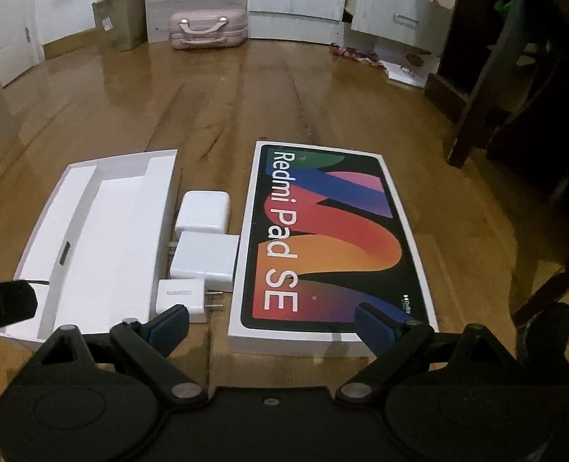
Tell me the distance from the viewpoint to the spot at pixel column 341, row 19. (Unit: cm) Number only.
97
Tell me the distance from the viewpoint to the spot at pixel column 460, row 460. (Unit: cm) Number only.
3
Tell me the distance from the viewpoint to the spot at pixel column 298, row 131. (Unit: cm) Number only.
51
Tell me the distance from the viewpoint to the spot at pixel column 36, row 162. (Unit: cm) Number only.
38
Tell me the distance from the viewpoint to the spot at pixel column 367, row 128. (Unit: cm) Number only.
57
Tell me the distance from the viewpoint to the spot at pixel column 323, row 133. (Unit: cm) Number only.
52
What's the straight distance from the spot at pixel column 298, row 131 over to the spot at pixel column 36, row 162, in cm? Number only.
50
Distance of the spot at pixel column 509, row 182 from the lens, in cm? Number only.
56
